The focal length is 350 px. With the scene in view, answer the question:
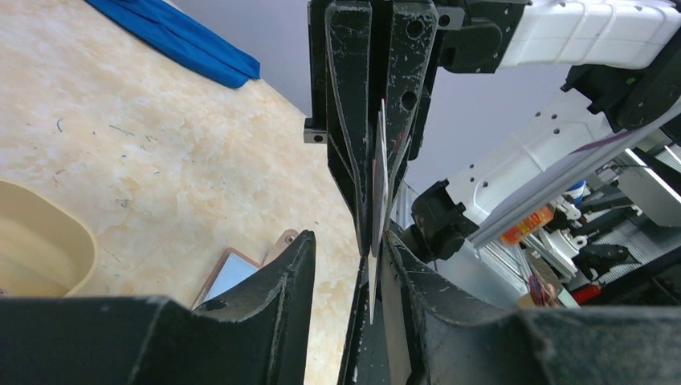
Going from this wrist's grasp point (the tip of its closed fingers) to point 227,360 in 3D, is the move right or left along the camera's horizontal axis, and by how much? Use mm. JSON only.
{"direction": "left", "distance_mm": 18}

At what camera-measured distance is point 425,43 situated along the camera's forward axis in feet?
0.536

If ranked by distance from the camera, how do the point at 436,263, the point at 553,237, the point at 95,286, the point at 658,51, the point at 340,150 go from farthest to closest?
the point at 553,237, the point at 436,263, the point at 658,51, the point at 95,286, the point at 340,150

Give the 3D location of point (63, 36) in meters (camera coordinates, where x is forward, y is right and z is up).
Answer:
(0.405, -0.334, 0.184)

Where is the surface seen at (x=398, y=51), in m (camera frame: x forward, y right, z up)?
(0.164, 0.025, 0.067)

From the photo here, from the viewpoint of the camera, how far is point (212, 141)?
0.462 metres

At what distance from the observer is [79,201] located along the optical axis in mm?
291

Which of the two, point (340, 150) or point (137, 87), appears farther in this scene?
point (137, 87)

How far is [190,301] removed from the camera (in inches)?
11.78

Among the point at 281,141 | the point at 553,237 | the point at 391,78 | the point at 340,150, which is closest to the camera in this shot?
the point at 391,78

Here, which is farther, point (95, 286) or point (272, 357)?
point (95, 286)

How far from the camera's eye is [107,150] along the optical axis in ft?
1.124

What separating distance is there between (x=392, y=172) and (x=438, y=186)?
0.336 meters

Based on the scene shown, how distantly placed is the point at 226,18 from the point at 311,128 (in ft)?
2.069

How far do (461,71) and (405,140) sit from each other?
130 millimetres

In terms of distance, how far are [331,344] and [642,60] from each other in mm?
429

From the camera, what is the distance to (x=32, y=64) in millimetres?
351

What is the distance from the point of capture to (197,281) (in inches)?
12.44

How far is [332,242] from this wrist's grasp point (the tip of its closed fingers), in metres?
0.348

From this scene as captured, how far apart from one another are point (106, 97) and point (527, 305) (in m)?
0.832

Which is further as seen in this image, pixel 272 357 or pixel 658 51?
pixel 658 51

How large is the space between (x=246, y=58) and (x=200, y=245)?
46.3 centimetres

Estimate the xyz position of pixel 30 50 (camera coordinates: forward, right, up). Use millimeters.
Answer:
(361, -332, 150)

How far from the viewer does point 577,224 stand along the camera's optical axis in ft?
4.433

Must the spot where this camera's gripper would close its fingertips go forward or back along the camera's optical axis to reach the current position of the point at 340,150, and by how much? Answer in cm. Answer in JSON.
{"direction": "forward", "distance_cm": 5.0}

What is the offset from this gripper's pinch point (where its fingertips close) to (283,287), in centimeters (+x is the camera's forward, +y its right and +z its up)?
(-6.5, -1.5, -0.4)

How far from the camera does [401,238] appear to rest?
0.546 meters
